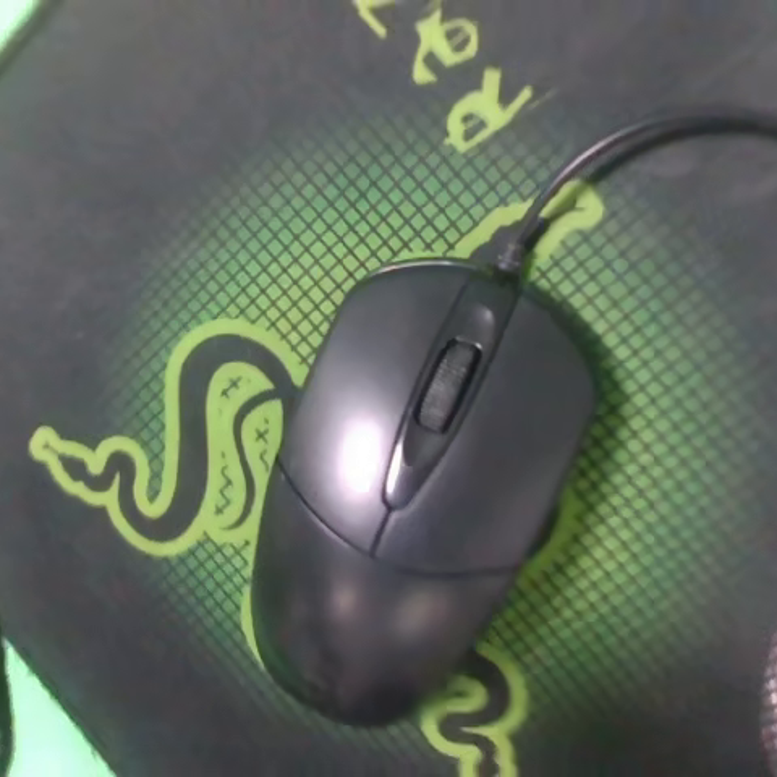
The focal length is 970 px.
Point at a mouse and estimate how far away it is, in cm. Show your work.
Pixel: (437, 420)
Endpoints: (303, 701), (512, 281)
Size in pixels = √((512 - 303)² + (701 - 281)²) = 469 px
True size ≈ 10.4 cm
Distance from the camera = focal length · true size / size in pixels = 970 · 10.4 / 469 = 21.5 cm
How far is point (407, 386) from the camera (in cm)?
19.9
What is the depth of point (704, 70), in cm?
19.7
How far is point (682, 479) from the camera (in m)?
0.213
